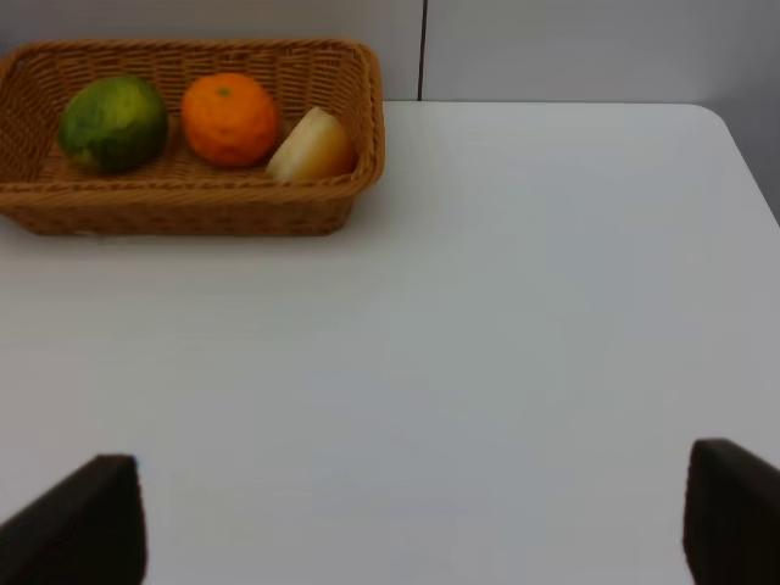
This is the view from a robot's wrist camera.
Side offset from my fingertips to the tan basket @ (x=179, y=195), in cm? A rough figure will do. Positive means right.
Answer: -14
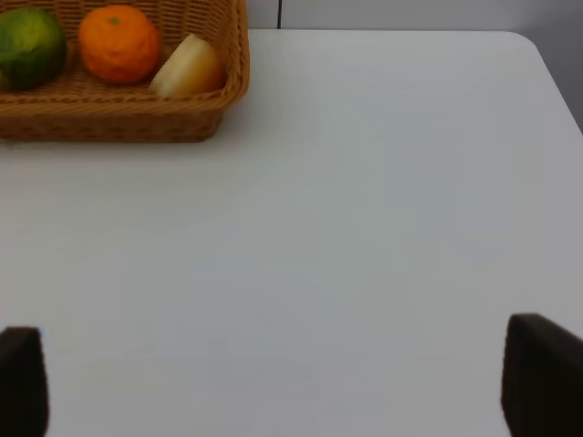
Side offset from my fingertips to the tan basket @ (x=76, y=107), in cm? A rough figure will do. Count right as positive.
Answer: -14
